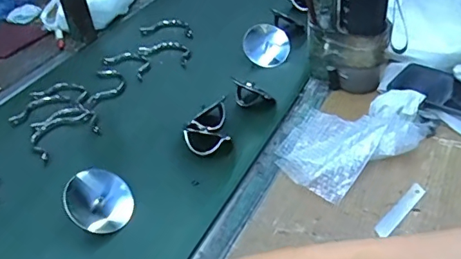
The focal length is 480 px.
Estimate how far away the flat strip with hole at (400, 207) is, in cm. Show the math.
Edge pixels: (421, 186), (377, 235)
Actual span ≈ 8.0 cm
Span in the image = √((421 - 377)² + (235 - 186)²) = 66 px
Depth = focal length · actual span / span in the image = 480 · 8.0 / 66 = 58.2 cm
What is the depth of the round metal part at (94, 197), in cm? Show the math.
Edge pixels: (62, 201), (134, 201)
Actual span ≈ 9.0 cm
Span in the image = 134 - 62 = 72 px
Depth = focal length · actual span / span in the image = 480 · 9.0 / 72 = 60.0 cm
